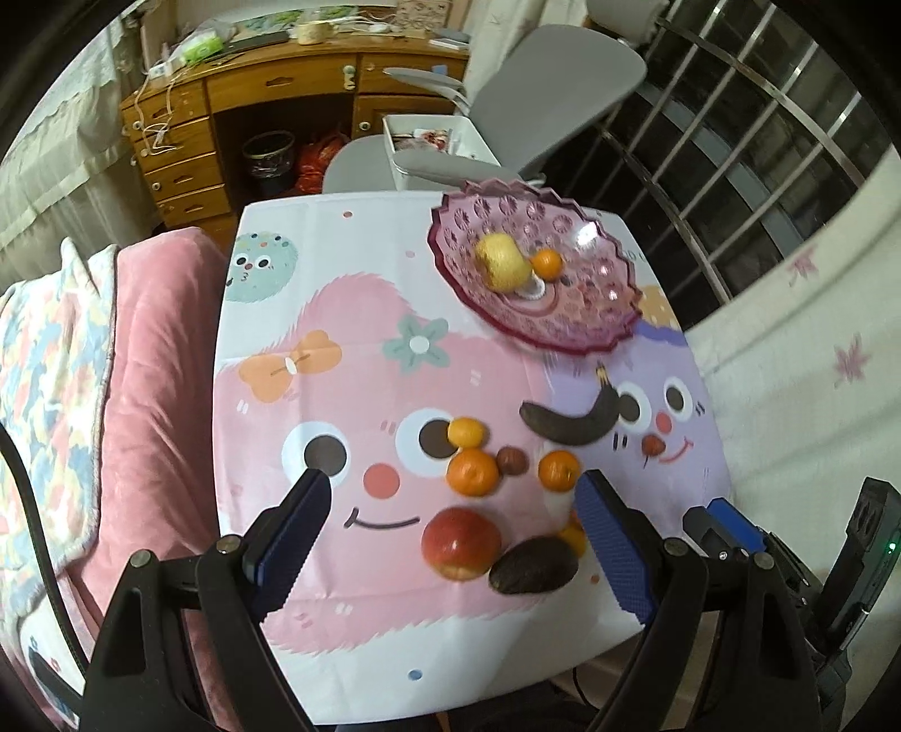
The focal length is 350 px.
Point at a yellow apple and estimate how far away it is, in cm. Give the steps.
Pixel: (503, 262)
Endpoints: (484, 272), (521, 252)
Size in pixels = sqrt((521 - 484)^2 + (272 - 252)^2) = 42 px
True size ≈ 4.7 cm
Distance from the camera = focal length * true size / size in pixels = 350 * 4.7 / 42 = 39.2 cm
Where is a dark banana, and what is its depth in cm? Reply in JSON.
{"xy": [578, 423], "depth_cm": 34.5}
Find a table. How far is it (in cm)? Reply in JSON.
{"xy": [271, 293], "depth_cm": 35.8}
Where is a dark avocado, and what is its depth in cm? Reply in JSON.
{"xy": [534, 565], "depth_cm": 26.1}
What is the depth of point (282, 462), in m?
0.30
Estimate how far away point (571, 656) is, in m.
0.27
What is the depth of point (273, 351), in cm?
33.4
